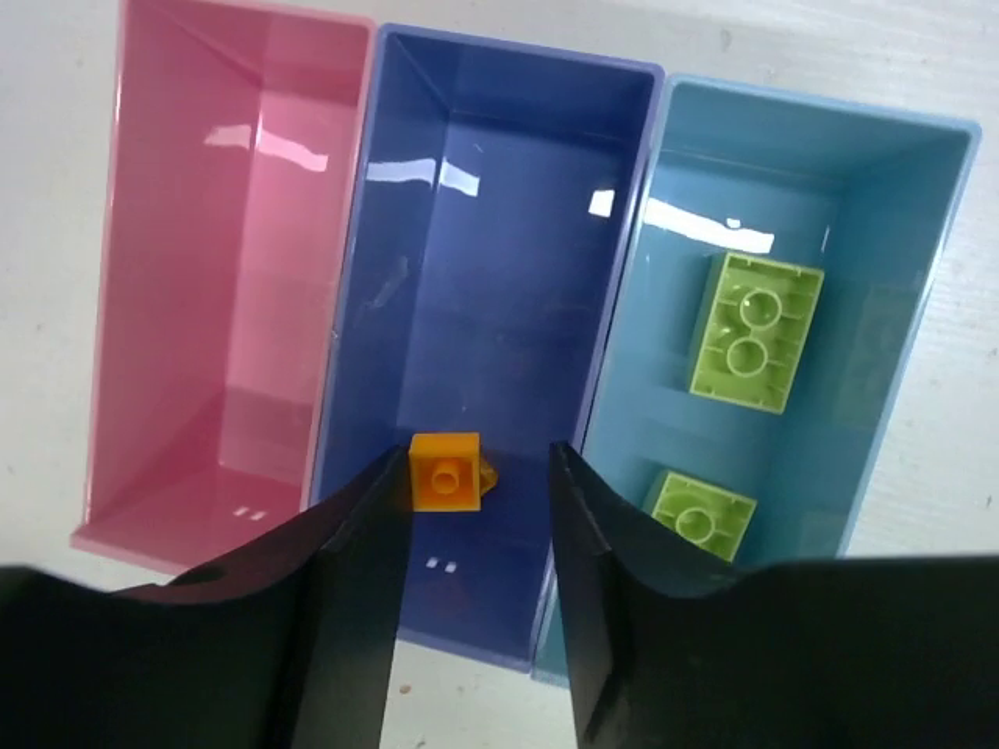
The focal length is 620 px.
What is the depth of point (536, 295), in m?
0.230
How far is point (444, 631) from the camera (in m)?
0.181
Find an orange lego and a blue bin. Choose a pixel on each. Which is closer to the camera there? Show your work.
Orange lego: at (453, 475), depth ≈ 14.1 cm
Blue bin: at (508, 152), depth ≈ 22.4 cm
Comparison: 14.1 < 22.4
Closer to the camera: orange lego
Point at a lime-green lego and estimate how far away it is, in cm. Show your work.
Location: (757, 308)
Edges: (735, 403), (769, 261)
Apparent size = sqrt((769 - 735)^2 + (403 - 261)^2) = 146 px
True size ≈ 4.7 cm
Depth = focal length * true size / apparent size = 620 * 4.7 / 146 = 20.0 cm
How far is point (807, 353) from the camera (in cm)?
21.0
